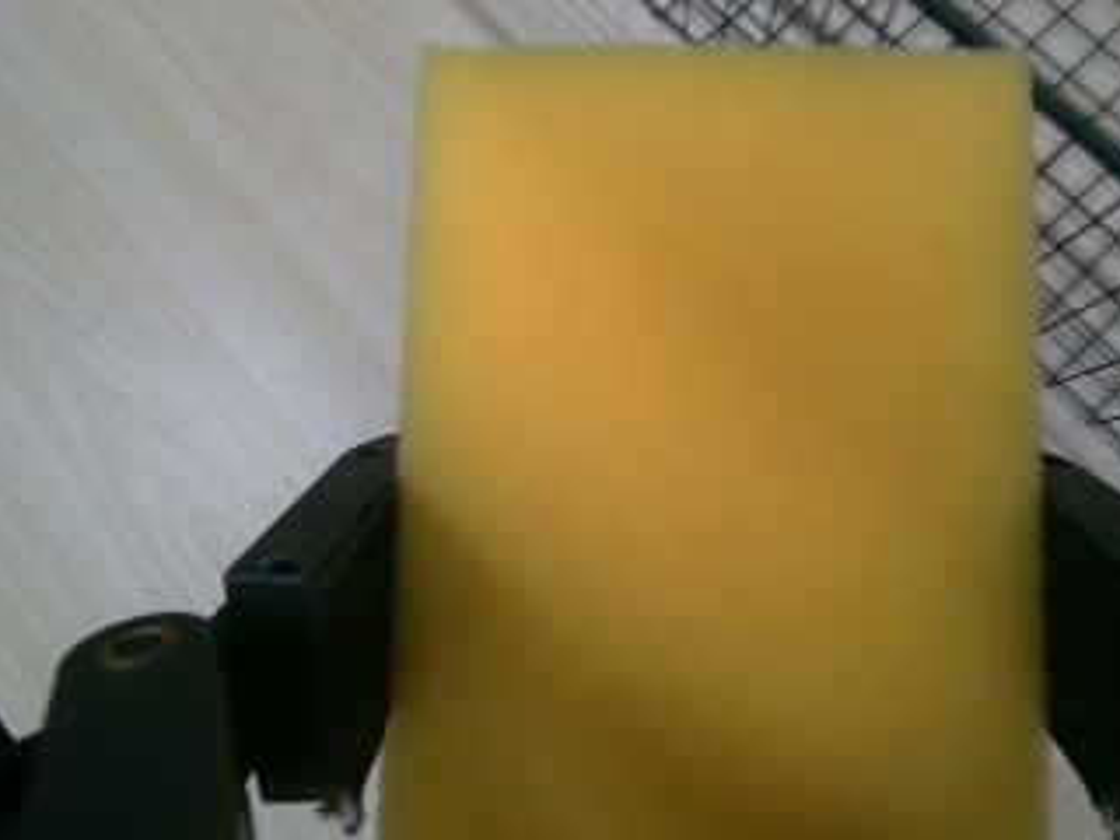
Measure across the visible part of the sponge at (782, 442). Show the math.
Physical size ≈ 6.5 cm
Opposite edges: (404, 442), (1034, 442)
Size in pixels = 1034 - 404 = 630 px
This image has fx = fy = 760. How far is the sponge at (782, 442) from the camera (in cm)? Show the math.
Distance from the camera = focal length · physical size / size in pixels = 760 · 6.5 / 630 = 7.8 cm
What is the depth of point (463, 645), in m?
0.077
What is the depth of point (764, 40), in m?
0.210
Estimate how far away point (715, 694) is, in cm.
7.5
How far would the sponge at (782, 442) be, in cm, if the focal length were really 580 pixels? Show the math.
Distance from the camera = focal length · physical size / size in pixels = 580 · 6.5 / 630 = 6.0 cm
